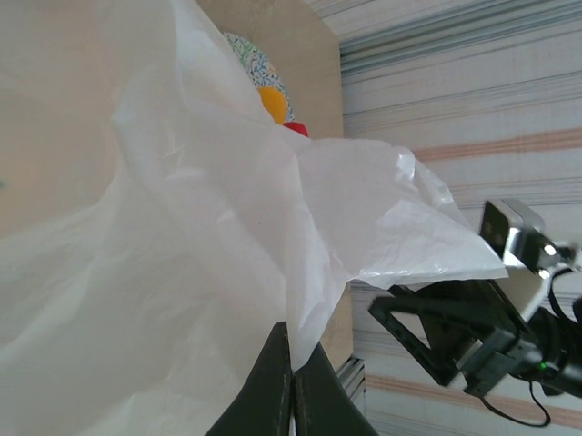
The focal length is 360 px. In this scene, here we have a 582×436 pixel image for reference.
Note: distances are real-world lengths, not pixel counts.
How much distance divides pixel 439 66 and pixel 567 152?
0.956 ft

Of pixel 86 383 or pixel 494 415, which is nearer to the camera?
pixel 86 383

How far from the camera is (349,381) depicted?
75.8cm

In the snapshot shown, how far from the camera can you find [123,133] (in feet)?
0.969

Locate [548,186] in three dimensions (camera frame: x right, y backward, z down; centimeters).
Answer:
(48.9, -65.5, -5.4)

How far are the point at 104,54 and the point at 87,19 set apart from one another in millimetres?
27

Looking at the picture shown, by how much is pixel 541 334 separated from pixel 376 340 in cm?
60.1

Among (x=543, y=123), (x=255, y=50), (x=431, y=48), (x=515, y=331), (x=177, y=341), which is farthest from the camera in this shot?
(x=431, y=48)

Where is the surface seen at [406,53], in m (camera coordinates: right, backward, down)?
(0.261, -0.768, -0.355)

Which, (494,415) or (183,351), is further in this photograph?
(494,415)

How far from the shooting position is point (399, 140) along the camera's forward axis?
0.788 metres

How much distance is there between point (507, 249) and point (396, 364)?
0.662 metres

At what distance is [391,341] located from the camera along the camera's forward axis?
0.813 meters

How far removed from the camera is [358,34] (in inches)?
30.11

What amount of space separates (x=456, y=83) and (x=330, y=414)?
80.6 centimetres

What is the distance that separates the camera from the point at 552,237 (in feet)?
0.762

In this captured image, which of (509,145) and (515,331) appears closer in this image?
(515,331)

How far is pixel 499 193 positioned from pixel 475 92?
0.210 meters

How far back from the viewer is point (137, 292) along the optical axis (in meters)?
0.307

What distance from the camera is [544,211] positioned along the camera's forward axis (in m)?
0.659

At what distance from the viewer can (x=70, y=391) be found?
252mm

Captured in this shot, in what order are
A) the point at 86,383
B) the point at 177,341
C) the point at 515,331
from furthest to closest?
the point at 177,341 → the point at 86,383 → the point at 515,331

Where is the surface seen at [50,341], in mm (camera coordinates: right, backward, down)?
(-166, -246, 88)
